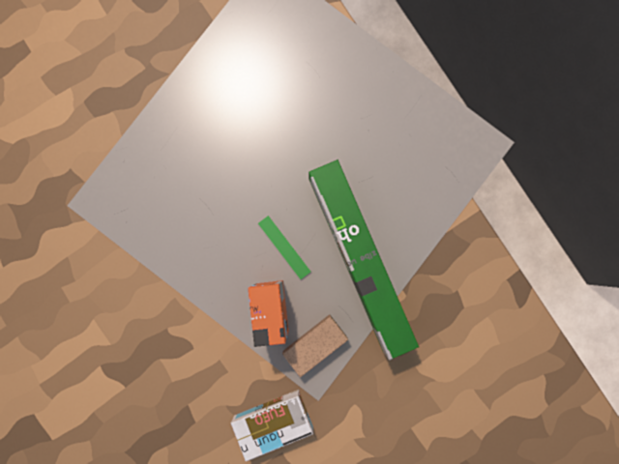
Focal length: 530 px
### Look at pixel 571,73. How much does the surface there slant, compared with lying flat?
About 90 deg

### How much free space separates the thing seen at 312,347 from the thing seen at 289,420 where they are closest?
About 17 millimetres

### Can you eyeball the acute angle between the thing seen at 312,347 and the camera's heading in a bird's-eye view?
About 55 deg

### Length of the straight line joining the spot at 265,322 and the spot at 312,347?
About 77 millimetres

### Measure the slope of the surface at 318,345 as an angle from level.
About 0 deg

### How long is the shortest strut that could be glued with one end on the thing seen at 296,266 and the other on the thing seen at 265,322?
About 15 millimetres

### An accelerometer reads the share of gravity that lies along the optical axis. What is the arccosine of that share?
About 3 deg

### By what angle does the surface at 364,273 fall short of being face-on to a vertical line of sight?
About 0 deg

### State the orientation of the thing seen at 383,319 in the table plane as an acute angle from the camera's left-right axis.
About 67 deg

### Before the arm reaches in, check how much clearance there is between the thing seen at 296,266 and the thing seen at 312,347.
About 47 millimetres

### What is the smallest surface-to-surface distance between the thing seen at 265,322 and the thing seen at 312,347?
About 12 millimetres

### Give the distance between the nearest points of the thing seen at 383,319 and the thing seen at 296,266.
About 36 millimetres

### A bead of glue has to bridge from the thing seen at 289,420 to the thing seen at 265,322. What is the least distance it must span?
About 61 millimetres

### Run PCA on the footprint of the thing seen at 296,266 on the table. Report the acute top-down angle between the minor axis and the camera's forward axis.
About 53 deg

